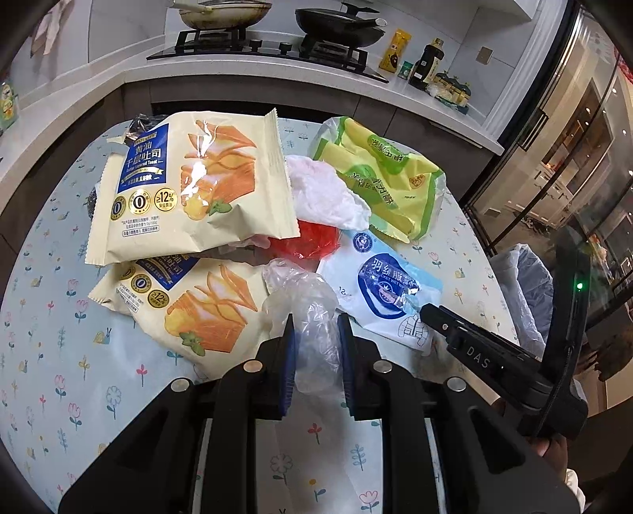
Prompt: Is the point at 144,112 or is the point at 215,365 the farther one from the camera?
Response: the point at 144,112

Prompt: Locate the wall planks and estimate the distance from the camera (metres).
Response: I don't see any wall planks in this image.

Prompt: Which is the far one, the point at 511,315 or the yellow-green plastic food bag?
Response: the point at 511,315

